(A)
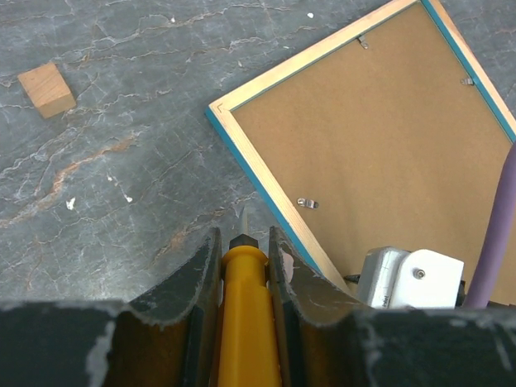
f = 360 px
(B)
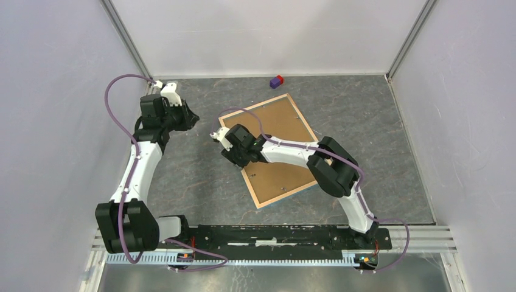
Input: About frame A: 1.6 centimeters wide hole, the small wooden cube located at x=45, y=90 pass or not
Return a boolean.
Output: False
